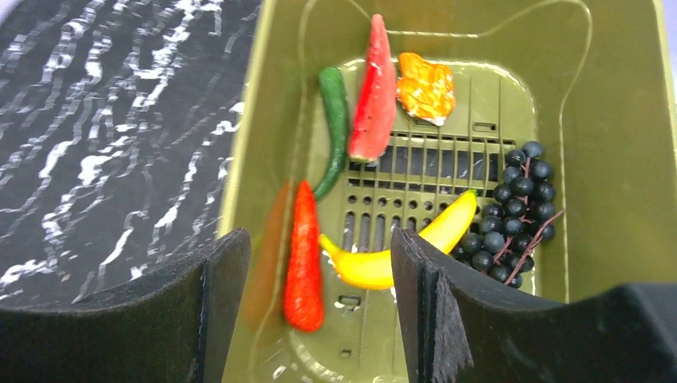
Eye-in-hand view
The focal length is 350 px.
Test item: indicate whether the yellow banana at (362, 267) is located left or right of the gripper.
The answer is right.
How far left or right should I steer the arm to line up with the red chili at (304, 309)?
That's 2.2 cm left.
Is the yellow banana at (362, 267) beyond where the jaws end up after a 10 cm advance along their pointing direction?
No
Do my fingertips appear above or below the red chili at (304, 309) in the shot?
In the shot, the fingertips are above the red chili at (304, 309).
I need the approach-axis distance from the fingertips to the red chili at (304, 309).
The red chili at (304, 309) is 3.8 cm ahead.
